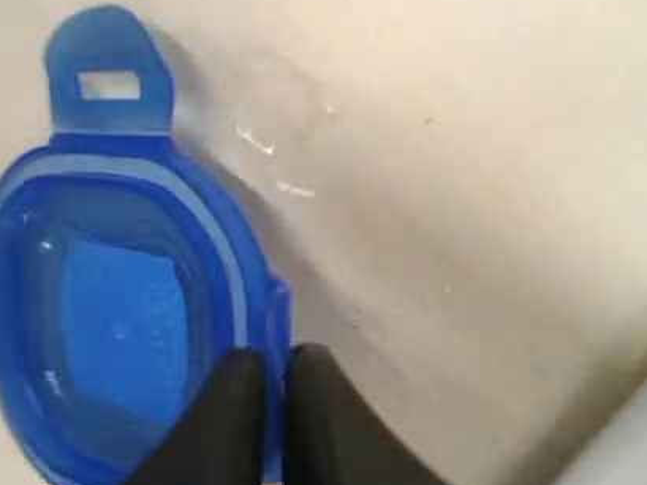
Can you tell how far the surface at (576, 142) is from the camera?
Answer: 15.5cm
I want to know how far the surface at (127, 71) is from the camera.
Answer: 15.8cm
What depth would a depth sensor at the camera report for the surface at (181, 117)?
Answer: 17.0cm
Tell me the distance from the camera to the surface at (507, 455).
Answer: 17.1cm
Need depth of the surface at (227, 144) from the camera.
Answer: 16.9cm
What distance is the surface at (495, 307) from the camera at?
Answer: 16.5cm
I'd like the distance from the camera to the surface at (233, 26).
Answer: 16.3cm
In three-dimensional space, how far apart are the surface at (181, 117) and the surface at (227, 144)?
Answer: 1.2cm
